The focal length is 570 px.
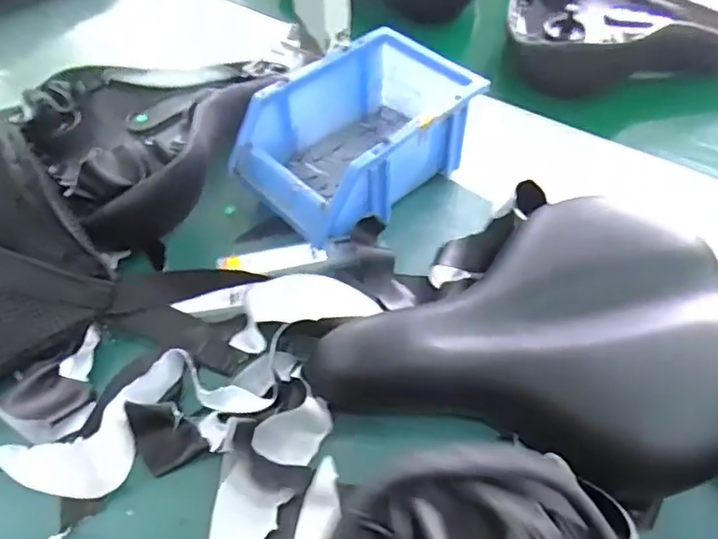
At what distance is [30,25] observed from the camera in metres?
0.727

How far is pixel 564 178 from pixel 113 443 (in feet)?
1.314

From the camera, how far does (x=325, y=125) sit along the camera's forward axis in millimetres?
512

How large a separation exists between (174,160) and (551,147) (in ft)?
1.066

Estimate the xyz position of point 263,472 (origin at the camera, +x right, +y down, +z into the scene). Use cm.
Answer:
(-5.6, 11.7, 32.9)

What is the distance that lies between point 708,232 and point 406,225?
23.6 centimetres

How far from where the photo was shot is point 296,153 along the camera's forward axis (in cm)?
50.5

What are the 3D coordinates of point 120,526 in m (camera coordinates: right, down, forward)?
(-0.134, 0.144, 0.320)

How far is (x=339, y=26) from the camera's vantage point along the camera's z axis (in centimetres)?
59.5

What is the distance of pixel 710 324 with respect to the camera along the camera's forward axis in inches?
12.32

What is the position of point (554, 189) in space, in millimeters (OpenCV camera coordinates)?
(166, -68, 485)

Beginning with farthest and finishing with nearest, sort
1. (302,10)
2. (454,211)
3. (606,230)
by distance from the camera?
(302,10) > (454,211) > (606,230)

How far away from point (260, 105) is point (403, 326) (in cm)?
21.9

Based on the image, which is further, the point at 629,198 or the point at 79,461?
the point at 629,198

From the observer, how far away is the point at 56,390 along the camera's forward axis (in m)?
0.350

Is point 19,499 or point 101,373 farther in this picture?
point 101,373

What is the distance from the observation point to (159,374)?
0.351 meters

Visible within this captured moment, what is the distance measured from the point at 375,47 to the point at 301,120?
0.092 m

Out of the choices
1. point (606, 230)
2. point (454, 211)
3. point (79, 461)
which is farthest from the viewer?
point (454, 211)

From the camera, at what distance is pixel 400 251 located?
44.1 centimetres

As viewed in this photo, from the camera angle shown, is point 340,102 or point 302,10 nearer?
point 340,102

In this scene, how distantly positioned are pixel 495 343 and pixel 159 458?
0.689ft

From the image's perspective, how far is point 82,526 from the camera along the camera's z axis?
0.318m
